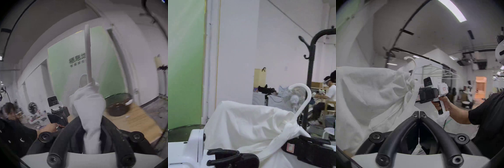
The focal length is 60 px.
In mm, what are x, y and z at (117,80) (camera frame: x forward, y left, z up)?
(821, -488, 50)

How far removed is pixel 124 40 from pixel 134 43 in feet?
0.96

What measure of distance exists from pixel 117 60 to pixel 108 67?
0.18 m

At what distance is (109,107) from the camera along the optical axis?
55.0 cm

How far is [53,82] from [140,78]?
1.94 m

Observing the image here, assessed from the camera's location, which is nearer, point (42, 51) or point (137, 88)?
point (137, 88)

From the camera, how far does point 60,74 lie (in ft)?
3.39

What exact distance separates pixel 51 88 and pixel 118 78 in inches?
86.66

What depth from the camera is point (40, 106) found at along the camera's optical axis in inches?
84.70

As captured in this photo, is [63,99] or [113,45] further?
[63,99]

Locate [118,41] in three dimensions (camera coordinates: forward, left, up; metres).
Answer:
(1.152, -0.816, 1.093)

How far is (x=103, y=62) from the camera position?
0.85 meters

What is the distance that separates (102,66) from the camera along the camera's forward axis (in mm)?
860

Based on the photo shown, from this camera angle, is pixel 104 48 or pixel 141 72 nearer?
pixel 104 48

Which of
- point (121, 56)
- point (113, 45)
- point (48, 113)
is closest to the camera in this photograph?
point (48, 113)

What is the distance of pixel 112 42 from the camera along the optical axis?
0.78m

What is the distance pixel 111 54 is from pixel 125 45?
837 mm

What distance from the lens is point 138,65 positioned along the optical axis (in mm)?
1063

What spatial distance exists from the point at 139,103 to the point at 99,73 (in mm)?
1452

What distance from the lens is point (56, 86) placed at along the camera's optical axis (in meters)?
1.07

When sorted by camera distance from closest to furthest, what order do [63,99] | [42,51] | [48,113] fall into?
[48,113] → [63,99] → [42,51]

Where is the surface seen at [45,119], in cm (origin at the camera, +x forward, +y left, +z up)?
(195.5, 159.3, -140.3)

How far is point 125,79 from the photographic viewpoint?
79.7 centimetres
